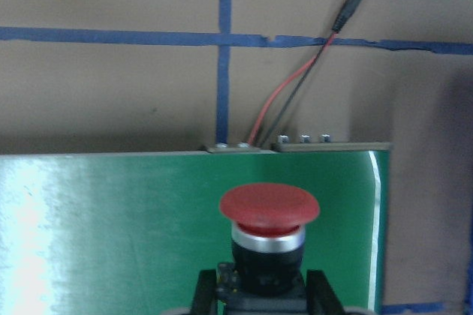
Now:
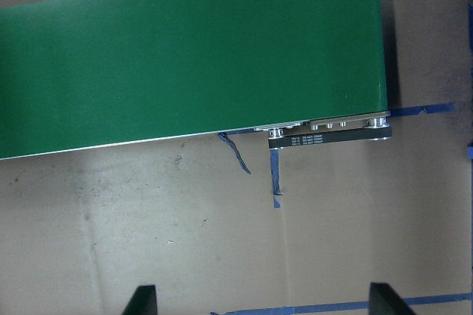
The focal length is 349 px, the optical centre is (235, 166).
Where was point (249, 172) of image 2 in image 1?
out of view
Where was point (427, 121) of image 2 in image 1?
out of view
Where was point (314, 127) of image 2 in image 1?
out of view
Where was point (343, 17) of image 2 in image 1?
[334, 230]
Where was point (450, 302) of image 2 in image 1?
out of view
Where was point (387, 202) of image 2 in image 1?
out of view
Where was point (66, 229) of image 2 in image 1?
out of view
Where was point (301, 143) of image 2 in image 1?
out of view
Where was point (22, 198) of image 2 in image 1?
out of view
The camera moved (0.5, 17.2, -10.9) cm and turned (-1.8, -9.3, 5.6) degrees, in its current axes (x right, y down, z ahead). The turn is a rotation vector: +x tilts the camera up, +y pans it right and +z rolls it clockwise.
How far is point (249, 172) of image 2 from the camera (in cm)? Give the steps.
Same point in image 1: out of view, so can't triangulate
Depth: about 43.0 cm
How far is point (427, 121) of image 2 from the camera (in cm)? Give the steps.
Same point in image 1: out of view, so can't triangulate
Depth: about 41.1 cm
